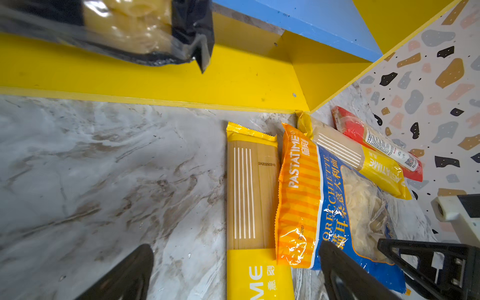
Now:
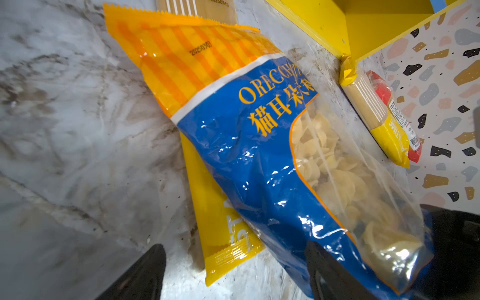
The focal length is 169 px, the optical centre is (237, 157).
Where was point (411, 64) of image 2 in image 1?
[386, 74]
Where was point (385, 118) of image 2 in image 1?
[362, 161]
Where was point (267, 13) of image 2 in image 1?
[194, 120]
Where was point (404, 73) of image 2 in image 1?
[381, 83]
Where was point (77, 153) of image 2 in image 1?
out of view
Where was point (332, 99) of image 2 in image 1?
hidden
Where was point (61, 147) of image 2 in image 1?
out of view
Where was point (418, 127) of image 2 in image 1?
[413, 137]
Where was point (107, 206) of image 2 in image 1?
out of view
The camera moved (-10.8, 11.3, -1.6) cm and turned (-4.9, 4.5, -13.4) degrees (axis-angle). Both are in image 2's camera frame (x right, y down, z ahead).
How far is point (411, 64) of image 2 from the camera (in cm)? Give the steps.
Same point in image 1: (386, 74)
Lens distortion: small, but non-square pixels can throw off triangulation
Depth ≈ 56.7 cm
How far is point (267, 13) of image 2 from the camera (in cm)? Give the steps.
Same point in image 1: (194, 120)
Lens distortion: small, but non-square pixels can throw off triangulation
Depth ≈ 24.6 cm
